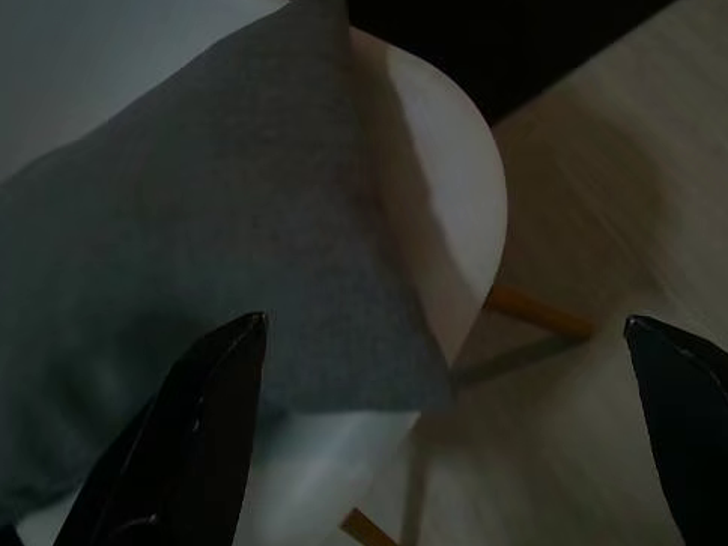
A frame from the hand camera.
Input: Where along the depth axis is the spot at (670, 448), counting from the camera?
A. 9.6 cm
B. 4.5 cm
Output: A. 9.6 cm
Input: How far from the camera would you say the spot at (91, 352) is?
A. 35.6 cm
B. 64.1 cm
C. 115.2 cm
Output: A. 35.6 cm
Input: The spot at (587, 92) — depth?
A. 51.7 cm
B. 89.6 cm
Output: B. 89.6 cm
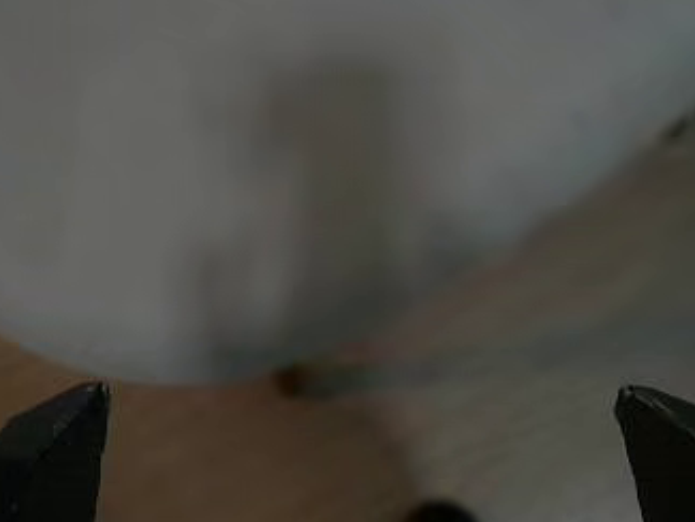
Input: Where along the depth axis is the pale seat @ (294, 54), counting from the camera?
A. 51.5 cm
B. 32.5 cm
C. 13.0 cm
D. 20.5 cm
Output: B. 32.5 cm
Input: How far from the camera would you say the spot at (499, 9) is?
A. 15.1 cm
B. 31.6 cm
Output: B. 31.6 cm
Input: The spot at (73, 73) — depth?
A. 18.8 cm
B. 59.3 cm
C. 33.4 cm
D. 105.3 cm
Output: C. 33.4 cm
